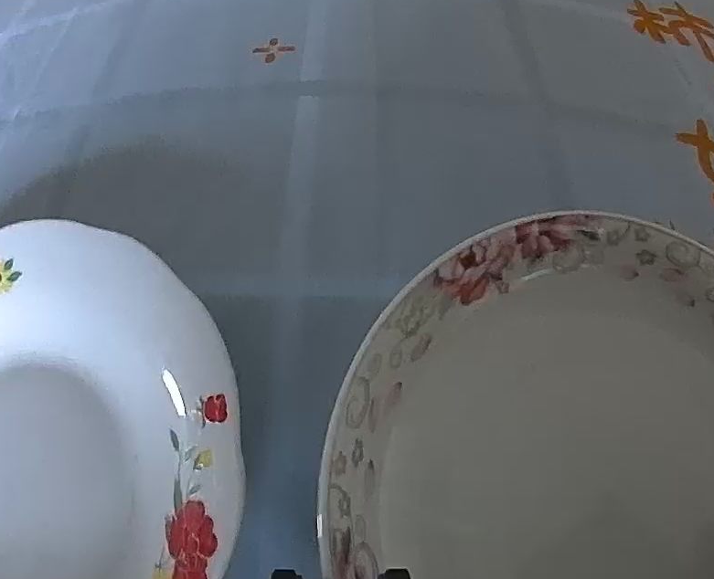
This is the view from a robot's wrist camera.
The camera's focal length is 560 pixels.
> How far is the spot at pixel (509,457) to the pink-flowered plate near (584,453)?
About 25mm
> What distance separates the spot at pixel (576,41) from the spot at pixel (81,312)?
About 276mm
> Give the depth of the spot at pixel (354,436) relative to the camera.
About 134mm
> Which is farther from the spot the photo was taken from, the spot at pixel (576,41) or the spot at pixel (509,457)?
The spot at pixel (576,41)
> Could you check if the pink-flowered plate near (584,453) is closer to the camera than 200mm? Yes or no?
Yes
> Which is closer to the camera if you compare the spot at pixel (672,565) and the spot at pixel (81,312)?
The spot at pixel (672,565)
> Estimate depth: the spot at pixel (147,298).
About 164mm
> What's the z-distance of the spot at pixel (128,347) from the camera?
About 169mm
